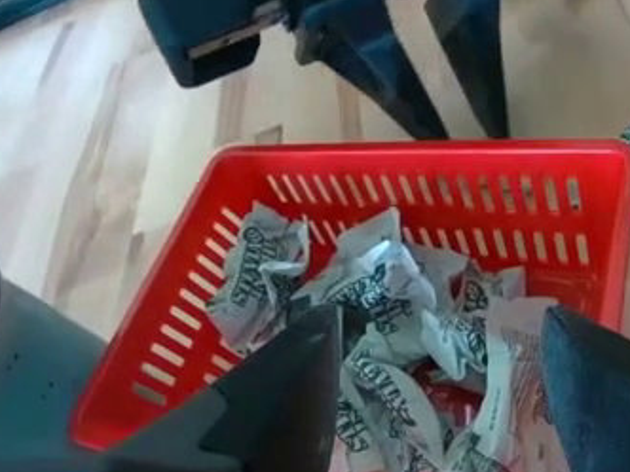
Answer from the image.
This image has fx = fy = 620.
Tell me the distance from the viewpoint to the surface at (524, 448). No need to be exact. approximately 6 inches
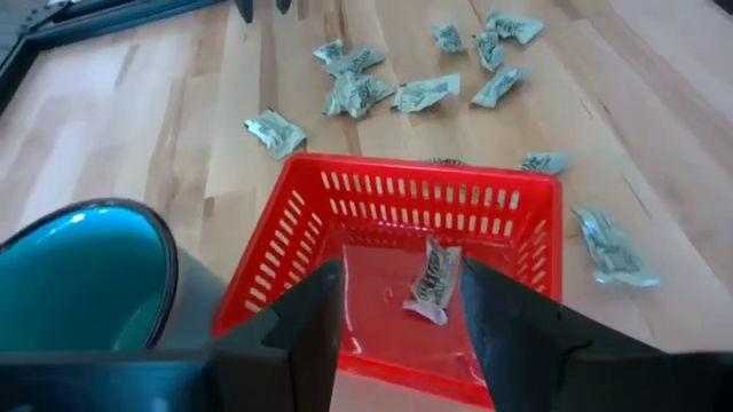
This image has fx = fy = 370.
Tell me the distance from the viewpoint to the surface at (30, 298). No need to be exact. approximately 7 inches
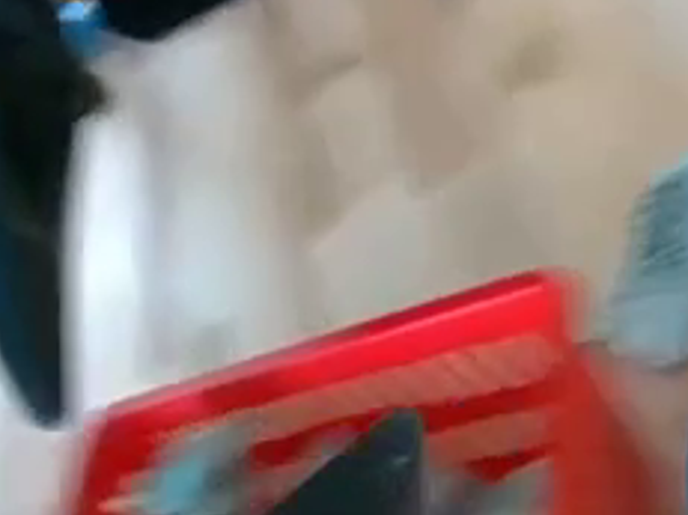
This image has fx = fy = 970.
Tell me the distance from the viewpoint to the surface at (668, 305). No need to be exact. approximately 9 inches
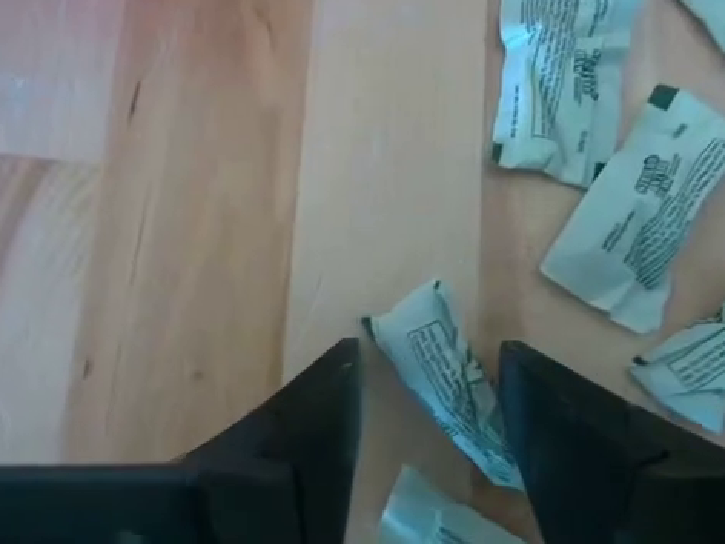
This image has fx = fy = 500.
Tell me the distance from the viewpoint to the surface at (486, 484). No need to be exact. approximately 4 inches
